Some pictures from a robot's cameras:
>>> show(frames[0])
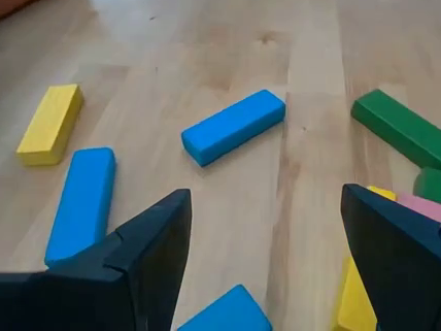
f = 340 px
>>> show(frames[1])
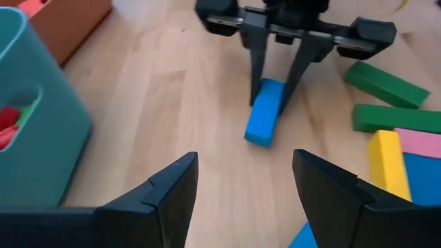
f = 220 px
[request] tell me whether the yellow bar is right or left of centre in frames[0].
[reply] left
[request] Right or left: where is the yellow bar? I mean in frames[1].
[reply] right
